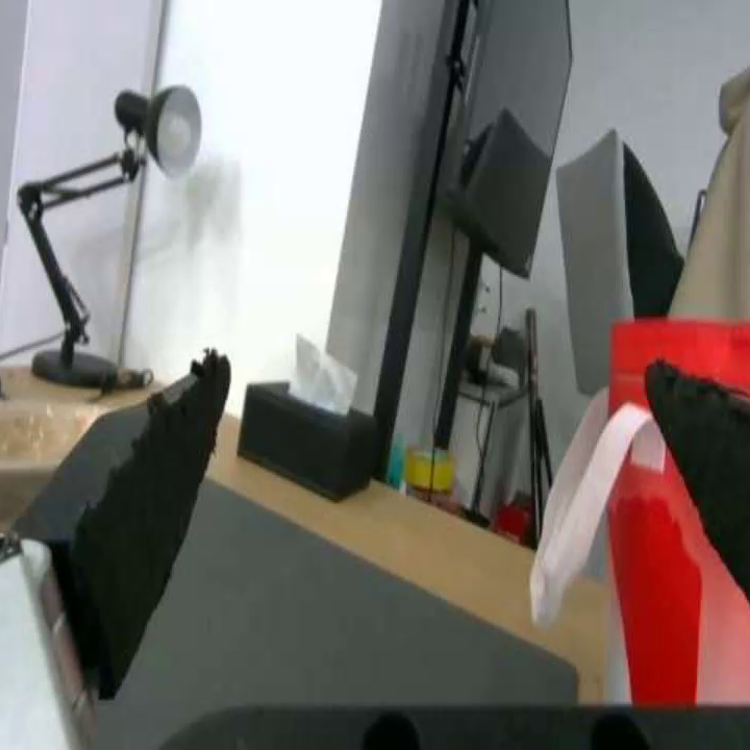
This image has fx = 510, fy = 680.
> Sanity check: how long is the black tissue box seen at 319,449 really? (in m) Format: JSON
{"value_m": 0.232}
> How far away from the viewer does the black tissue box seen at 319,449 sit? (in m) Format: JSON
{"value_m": 0.798}
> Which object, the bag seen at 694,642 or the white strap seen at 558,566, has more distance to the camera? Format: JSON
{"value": "white strap"}
